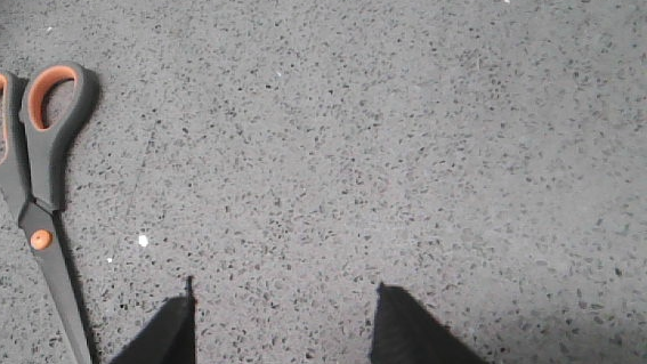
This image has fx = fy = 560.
**Is the scissors less than 100 mm from where the fingers end?
A: No
B: Yes**
A

